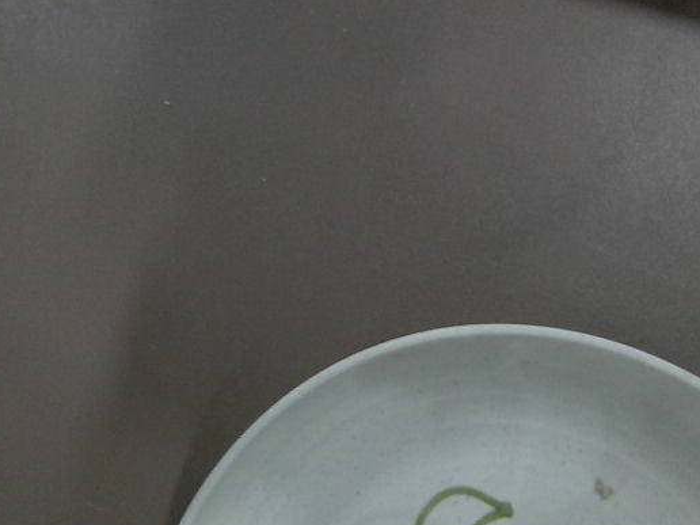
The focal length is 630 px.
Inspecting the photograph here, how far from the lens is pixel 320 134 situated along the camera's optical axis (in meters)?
0.22

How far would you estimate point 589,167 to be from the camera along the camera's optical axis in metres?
0.21

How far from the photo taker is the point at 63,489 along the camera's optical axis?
0.687 feet

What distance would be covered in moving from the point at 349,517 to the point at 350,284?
0.07 metres

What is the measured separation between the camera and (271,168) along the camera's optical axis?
0.22m

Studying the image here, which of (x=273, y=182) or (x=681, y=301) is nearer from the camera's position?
(x=681, y=301)

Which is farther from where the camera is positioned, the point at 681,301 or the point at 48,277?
the point at 48,277

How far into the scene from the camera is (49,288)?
0.737 ft

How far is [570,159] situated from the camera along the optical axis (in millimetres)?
210

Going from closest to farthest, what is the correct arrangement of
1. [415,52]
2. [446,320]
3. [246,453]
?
[246,453]
[446,320]
[415,52]

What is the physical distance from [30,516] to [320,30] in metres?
0.20

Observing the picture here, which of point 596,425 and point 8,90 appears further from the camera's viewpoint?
point 8,90

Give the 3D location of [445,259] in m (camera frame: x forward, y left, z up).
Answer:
(0.209, -0.032, 0.001)

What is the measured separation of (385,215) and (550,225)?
55 mm

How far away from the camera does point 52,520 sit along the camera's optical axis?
208 mm

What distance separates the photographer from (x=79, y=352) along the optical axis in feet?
0.72

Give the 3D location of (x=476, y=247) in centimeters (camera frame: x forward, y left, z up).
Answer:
(20.8, -4.2, 0.5)

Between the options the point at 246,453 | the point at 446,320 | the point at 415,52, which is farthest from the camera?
the point at 415,52

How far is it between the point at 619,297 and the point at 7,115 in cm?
23.2

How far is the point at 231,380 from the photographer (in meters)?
0.21

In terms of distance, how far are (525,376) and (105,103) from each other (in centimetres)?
18.0

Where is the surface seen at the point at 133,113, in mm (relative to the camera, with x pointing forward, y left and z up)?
(235, 81, 56)

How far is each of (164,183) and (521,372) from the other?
0.456 feet
